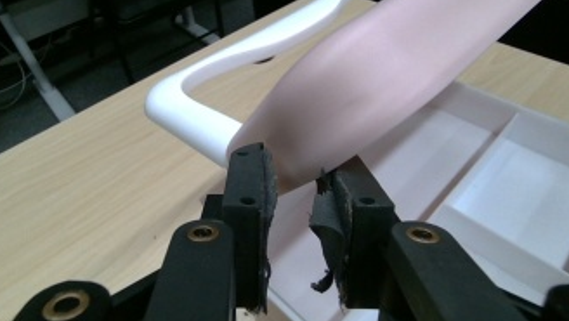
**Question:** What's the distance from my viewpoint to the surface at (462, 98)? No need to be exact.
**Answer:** Somewhere near 29 cm.

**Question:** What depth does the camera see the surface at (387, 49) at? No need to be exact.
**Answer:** Somewhere near 9 cm.

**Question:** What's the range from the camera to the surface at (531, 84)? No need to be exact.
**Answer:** Roughly 50 cm from the viewpoint.

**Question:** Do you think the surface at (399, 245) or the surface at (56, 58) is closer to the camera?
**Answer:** The surface at (399, 245) is the nearer one.

